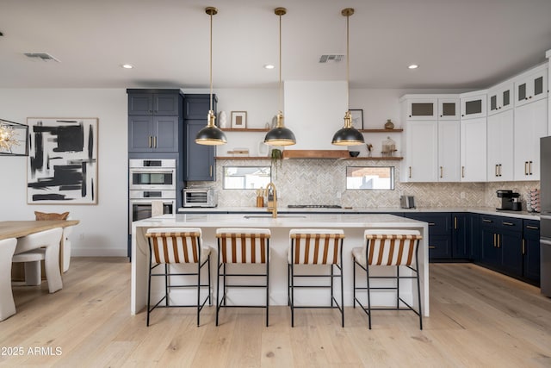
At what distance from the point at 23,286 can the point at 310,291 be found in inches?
140

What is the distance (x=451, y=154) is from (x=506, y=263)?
1.90m

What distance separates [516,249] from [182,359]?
172 inches

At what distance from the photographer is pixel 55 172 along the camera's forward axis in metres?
5.88

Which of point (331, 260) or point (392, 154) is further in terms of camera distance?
point (392, 154)

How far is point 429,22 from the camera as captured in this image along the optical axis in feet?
11.4

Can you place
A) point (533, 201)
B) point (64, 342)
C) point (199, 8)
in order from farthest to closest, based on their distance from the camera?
point (533, 201) > point (199, 8) > point (64, 342)

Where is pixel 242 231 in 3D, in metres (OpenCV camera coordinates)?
(-0.29, 0.41, 2.92)

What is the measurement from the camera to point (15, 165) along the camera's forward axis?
587 centimetres

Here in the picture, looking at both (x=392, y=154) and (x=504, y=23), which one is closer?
(x=504, y=23)

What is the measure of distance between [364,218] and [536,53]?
3.24m

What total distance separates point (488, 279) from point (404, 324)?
7.44 feet

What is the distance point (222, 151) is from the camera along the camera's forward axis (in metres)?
5.88

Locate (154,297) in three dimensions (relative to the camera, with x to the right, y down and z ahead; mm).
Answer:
(-1262, 1185, 3514)

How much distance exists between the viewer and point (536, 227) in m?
4.13

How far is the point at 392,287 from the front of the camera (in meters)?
3.46

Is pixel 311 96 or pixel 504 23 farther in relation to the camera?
pixel 311 96

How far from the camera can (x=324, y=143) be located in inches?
207

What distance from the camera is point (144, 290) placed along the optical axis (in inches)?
137

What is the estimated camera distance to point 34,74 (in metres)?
5.12

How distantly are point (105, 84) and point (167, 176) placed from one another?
6.25ft

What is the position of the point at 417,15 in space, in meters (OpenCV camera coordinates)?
(1.40, -1.66, 3.32)

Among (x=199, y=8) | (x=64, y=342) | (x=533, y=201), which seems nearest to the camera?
(x=64, y=342)
